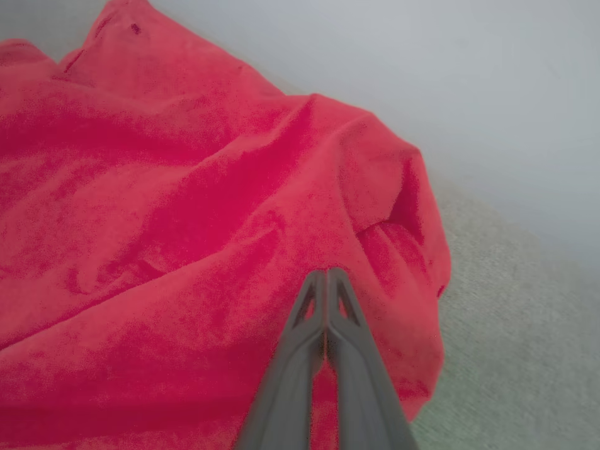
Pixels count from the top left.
What depth would a depth sensor at the camera report for the spot at pixel (594, 300)?
Answer: about 19 cm
What depth would a depth sensor at the camera report for the spot at pixel (56, 167)?
Answer: about 18 cm
What depth would a depth sensor at the camera report for the spot at pixel (0, 237)?
Answer: about 15 cm
